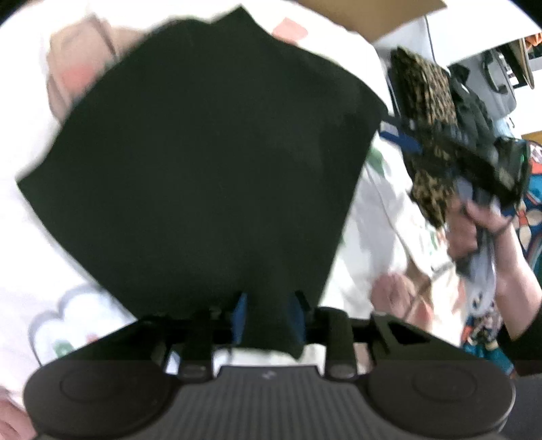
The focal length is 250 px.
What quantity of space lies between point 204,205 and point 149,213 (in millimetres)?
43

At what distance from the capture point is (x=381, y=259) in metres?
0.298

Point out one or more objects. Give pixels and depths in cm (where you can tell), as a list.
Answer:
- white bedding [30,237]
- black garment [210,162]: 19.3 cm
- leopard-print garment [428,93]: 29.8 cm

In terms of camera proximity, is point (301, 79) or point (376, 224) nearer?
point (301, 79)

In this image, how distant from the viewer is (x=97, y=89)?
5.53 inches

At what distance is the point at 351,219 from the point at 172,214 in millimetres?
200

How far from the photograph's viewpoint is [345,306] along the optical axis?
0.856ft

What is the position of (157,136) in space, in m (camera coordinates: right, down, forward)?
(-0.087, -0.079, 0.171)

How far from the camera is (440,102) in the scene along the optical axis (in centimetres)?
31.1

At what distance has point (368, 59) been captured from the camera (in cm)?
32.4

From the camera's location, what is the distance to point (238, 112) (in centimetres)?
20.1

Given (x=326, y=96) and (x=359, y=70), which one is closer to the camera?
(x=326, y=96)

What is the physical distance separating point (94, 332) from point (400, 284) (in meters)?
0.358

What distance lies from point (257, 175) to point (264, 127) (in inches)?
1.88

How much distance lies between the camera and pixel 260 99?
0.211m

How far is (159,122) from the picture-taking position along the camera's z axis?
170 millimetres

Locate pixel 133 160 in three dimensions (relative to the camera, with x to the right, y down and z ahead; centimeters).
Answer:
(-10.3, -5.8, 16.4)
